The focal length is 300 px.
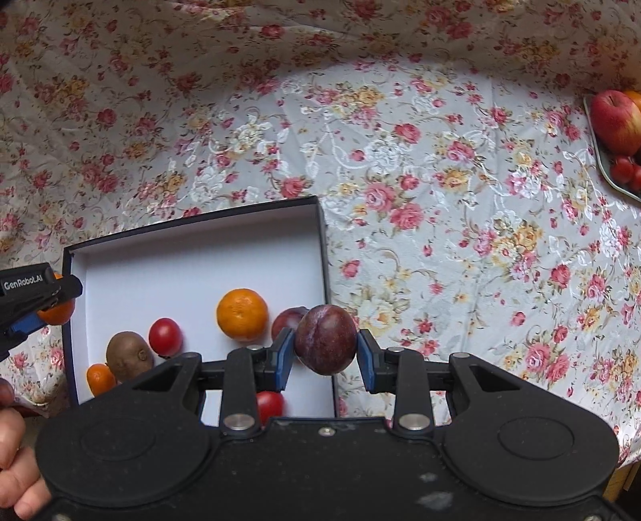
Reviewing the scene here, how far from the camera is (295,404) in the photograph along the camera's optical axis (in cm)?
22.9

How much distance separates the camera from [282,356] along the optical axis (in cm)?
10.3

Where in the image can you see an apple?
[615,120]

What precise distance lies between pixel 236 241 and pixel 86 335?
0.800 feet

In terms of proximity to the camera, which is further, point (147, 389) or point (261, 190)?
point (261, 190)

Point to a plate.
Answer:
[601,160]

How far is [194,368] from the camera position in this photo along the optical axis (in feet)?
0.256

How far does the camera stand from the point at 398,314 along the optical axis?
23.1 centimetres

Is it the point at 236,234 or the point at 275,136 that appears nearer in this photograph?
the point at 236,234

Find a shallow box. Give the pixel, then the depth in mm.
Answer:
(192,256), 262 mm

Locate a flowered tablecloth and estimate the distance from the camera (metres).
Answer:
(440,192), 0.244 metres

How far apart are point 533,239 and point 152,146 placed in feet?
1.392

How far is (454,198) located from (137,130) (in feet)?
1.180

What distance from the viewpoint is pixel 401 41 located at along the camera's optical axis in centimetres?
26.6

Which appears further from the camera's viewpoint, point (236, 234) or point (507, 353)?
point (236, 234)

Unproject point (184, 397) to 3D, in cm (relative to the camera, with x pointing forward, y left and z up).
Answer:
(6.3, 3.6, -3.4)

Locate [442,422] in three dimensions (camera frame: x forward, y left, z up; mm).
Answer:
(201, -90, -127)

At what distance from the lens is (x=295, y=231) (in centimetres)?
25.0

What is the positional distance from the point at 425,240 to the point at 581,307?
170mm

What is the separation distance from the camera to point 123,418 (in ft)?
0.158

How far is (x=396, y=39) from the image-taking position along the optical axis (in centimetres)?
26.5
